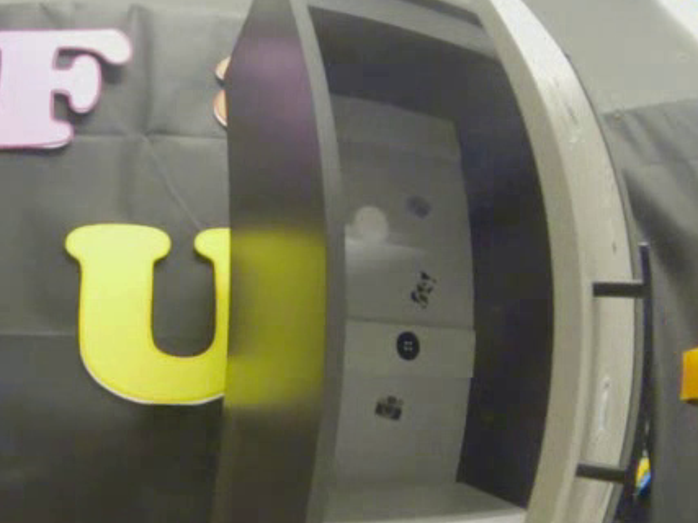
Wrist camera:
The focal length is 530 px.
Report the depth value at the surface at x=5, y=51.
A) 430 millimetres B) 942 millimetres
B)
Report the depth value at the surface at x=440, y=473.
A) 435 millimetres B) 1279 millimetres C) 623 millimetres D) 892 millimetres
D)
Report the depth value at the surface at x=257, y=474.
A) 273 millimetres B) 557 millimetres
B)
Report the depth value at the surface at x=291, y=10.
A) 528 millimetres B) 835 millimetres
A)
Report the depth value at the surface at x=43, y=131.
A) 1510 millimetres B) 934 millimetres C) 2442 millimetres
B)
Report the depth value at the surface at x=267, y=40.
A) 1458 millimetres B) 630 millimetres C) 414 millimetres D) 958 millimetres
B)
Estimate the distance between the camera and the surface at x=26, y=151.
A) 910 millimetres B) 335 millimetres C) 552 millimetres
A)
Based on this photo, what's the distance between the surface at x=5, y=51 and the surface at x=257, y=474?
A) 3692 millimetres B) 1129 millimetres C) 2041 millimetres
B)
